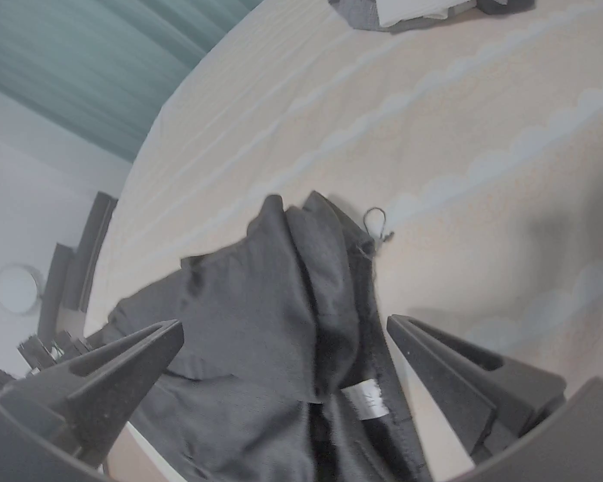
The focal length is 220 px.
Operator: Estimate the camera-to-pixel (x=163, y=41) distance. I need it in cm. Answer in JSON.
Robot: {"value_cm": 91.3}
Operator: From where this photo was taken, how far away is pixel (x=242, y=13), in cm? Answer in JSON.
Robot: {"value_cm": 85.3}
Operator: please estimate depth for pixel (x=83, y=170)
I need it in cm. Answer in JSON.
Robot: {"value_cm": 154.1}
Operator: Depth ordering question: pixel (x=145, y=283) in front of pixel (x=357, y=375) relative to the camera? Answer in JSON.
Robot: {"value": false}
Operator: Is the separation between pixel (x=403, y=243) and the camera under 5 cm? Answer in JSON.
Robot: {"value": false}
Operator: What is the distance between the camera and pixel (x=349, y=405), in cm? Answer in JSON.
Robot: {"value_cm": 10.4}
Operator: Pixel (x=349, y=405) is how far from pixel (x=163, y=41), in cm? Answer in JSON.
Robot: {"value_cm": 180.7}
